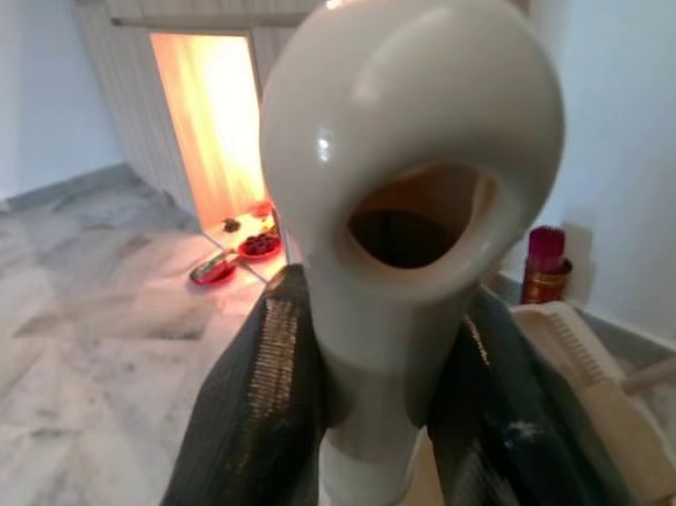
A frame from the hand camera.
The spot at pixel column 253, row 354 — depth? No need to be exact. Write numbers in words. Six centimetres.
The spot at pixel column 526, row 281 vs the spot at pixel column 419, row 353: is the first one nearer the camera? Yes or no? No.
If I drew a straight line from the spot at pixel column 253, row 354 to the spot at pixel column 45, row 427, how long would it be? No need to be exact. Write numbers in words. One hundred twenty-four centimetres.
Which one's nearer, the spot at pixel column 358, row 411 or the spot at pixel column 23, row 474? The spot at pixel column 358, row 411.
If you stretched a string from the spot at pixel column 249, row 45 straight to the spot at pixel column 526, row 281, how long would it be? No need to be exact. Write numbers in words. Eighty centimetres.
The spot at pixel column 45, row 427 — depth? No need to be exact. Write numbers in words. One hundred five centimetres.
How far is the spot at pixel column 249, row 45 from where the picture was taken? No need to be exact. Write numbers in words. One hundred one centimetres.
